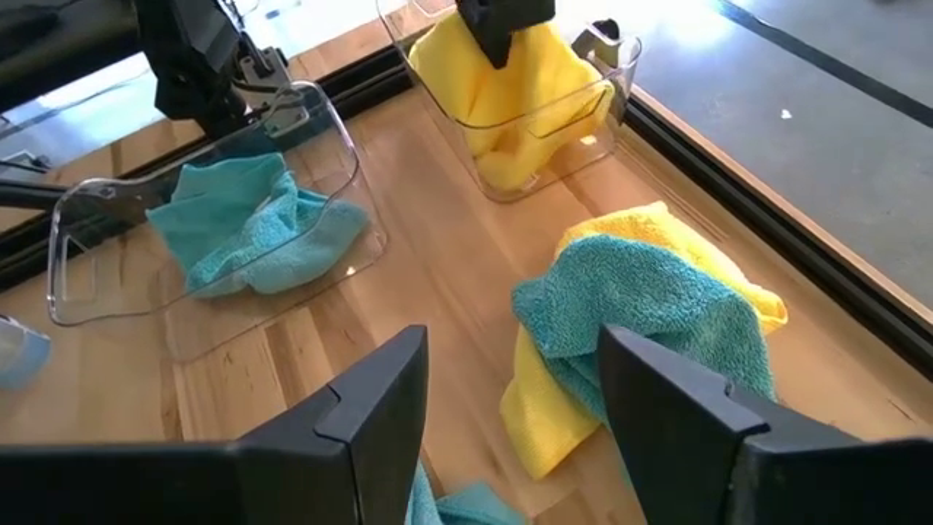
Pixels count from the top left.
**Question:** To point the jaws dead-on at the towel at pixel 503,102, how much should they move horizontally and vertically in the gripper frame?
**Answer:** 1.3 centimetres to the right, 4.2 centimetres up

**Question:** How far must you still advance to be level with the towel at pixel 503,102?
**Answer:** 34.5 centimetres

